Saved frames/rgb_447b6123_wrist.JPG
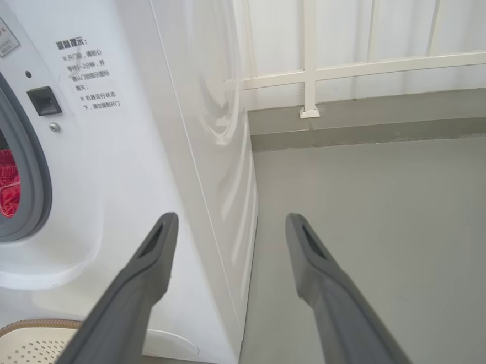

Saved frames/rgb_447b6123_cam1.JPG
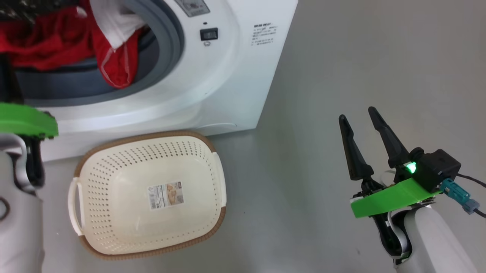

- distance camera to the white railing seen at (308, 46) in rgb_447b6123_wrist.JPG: 1.030 metres
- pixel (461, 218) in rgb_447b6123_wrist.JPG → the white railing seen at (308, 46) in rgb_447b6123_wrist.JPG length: 0.742 metres
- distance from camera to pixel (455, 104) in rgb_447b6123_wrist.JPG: 1.071 metres
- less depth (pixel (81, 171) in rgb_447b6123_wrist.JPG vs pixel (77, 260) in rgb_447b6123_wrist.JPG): pixel (81, 171) in rgb_447b6123_wrist.JPG
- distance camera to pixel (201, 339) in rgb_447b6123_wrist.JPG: 0.391 metres
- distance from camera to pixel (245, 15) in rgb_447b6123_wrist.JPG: 1.049 metres
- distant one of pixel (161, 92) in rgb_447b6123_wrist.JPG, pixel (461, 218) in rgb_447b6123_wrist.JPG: pixel (461, 218) in rgb_447b6123_wrist.JPG
